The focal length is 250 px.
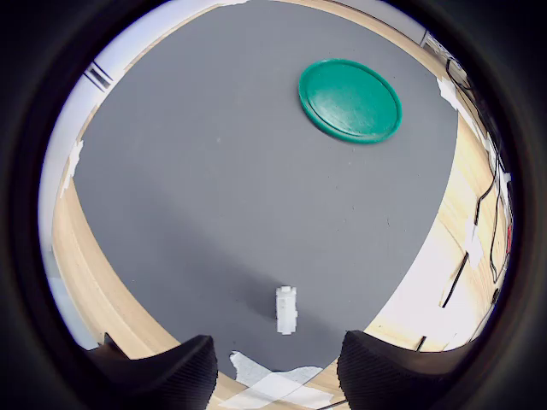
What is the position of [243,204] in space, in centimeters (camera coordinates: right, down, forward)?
(-2.1, -0.5, 15.4)

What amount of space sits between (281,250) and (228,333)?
7.1cm

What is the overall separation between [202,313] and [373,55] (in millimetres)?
279

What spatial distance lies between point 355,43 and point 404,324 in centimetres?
26.9

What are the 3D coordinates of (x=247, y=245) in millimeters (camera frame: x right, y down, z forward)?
(-18, 21, 150)

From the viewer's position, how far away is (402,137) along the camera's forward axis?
15.3 centimetres

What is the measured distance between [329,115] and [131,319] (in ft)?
0.78

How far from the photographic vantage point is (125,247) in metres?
0.16

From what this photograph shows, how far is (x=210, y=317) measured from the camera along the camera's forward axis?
14.6 cm

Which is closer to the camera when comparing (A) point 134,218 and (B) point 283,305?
(B) point 283,305

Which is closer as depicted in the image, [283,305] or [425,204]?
[283,305]

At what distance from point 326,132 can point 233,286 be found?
119mm

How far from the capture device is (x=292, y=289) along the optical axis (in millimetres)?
143

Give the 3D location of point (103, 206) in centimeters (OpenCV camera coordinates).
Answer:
(-16.2, -0.5, 16.2)

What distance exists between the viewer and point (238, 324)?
145 mm

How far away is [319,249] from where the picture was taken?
14.7 cm

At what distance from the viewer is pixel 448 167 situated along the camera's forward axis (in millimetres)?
148

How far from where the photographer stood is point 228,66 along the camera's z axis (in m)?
0.17

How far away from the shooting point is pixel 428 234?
5.65 inches

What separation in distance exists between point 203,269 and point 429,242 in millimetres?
165
